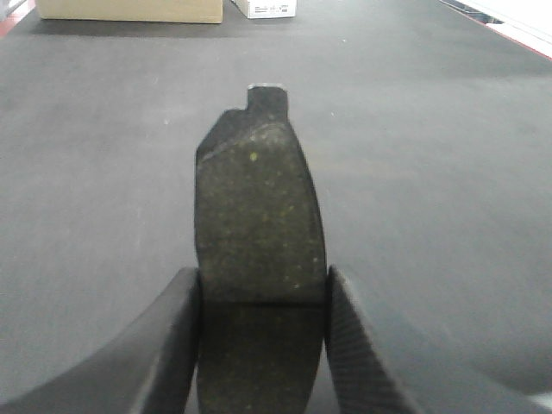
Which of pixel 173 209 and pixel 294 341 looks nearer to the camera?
pixel 294 341

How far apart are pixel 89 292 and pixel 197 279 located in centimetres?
32.7

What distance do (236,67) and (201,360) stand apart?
2.659 feet

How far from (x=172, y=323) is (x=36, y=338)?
33.4 cm

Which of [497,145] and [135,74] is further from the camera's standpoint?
[135,74]

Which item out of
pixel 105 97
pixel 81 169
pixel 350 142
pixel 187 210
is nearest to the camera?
pixel 187 210

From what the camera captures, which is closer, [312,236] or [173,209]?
[312,236]

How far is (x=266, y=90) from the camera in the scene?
123 millimetres

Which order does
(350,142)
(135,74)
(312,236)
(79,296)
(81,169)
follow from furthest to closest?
(135,74), (350,142), (81,169), (79,296), (312,236)

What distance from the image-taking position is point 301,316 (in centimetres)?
12.0

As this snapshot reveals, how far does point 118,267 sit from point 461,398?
1.329ft

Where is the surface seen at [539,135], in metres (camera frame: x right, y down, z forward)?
(0.442, -0.087, 0.688)

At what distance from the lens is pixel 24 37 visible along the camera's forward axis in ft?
3.15

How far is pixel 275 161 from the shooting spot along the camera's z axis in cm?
11.4

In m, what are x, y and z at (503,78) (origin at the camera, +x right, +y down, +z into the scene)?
(0.494, -0.229, 0.885)

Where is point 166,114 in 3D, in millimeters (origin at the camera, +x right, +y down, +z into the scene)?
(-159, -122, 693)

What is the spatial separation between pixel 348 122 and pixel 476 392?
65.6 centimetres

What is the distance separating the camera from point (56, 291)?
0.40 metres

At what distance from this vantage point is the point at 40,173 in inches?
21.45

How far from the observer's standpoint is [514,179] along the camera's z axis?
0.58 meters

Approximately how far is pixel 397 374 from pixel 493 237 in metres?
0.48

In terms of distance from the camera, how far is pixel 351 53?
38.49 inches

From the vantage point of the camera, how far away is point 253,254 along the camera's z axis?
0.384ft
